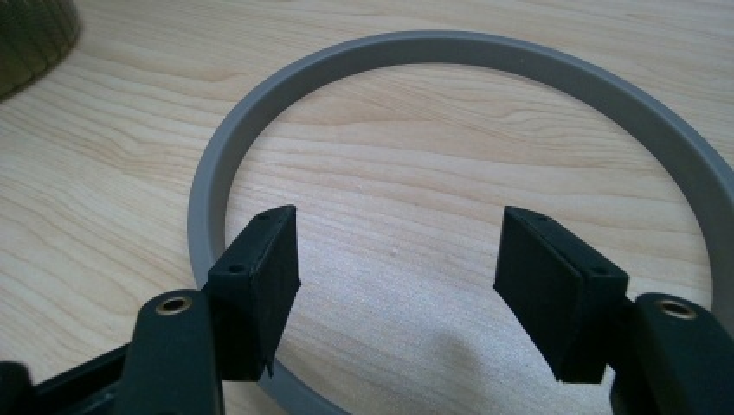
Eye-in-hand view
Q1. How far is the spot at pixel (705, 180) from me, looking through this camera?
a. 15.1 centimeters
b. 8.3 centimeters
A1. a.

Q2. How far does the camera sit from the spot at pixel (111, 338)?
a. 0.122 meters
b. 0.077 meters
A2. a.

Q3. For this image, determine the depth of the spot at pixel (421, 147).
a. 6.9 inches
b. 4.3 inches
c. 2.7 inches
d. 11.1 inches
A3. a.

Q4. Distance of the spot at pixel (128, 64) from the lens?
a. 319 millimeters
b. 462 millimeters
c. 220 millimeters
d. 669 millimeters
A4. c.

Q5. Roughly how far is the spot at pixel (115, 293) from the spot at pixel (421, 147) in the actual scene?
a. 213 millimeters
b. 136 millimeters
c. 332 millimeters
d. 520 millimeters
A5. b.

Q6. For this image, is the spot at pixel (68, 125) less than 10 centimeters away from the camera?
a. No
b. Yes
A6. a.

